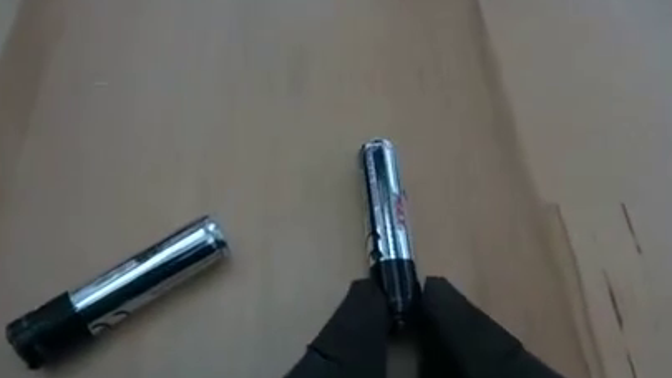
Say which is more distant from the camera: the spot at (496, 10) or the thin silver battery at (387, 218).
Answer:
the spot at (496, 10)
Say which is more distant from the camera: the spot at (234, 284) or the spot at (249, 4).
Answer:
the spot at (249, 4)
Say which is more distant from the camera: the spot at (425, 111) or the spot at (545, 324).
Answer:
the spot at (425, 111)
Does the spot at (291, 138) lie beyond 2 in of the camera?
Answer:
yes
So how far away from us is the spot at (450, 121) in this picture? Use inches.
Answer:
5.1 in
Not the pixel distance, the real one: how far is the thin silver battery at (387, 218) from the spot at (249, 4)? Use inches.
Answer:
3.0 in
